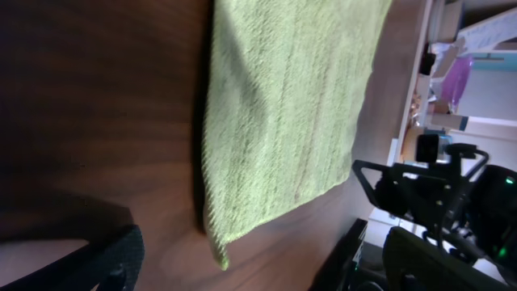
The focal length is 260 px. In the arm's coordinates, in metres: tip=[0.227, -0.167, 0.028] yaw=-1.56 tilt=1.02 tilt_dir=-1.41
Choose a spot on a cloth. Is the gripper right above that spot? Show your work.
Cloth: pixel (293, 45)
Going straight down, the gripper lands at: (178, 205)
Offset right in the image ≈ 0.096 m
Offset up in the image ≈ 0.070 m
Image right, in the arm's axes = (cos(yaw), sin(yaw)) = (cos(-1.56), sin(-1.56)) = (0.011, -1.000)
Image up, in the arm's axes = (-sin(yaw), cos(yaw)) = (1.000, 0.011)
Move = offset right · image right + offset up · image up = 0.096 · (0.011, -1.000) + 0.070 · (1.000, 0.011) = (0.071, -0.095) m
Goal = tip + move = (0.227, -0.167) + (0.071, -0.095) = (0.298, -0.262) m
Length of the move = √(0.071² + (-0.095)²) = 0.119 m
Lined up (within 0.02 m)? 0.119 ≥ 0.02, so no
